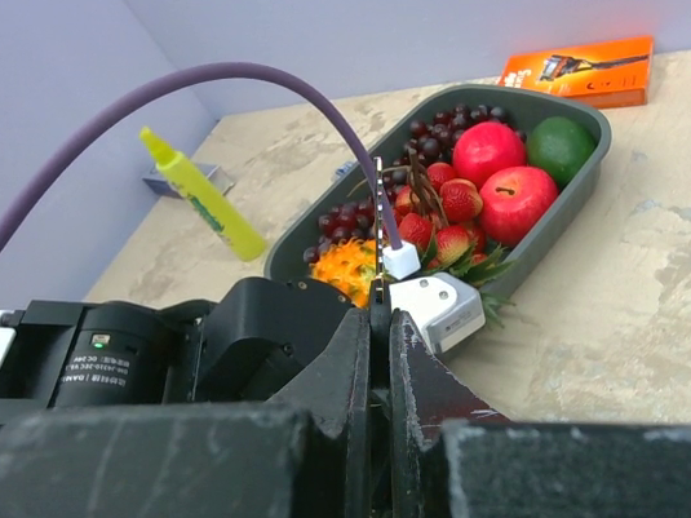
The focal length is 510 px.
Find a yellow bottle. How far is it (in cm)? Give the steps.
Position in the image: (182, 173)
Endpoints: (142, 131), (258, 256)
Size in the image = √((258 − 142)² + (256 − 131)²) = 171 px
Actual size ≈ 20.8 cm
Depth = focal length × actual size / size in the image = 510 × 20.8 / 171 = 62.0 cm
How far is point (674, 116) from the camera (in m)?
0.537
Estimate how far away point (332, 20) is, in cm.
74.3
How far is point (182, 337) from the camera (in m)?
0.266
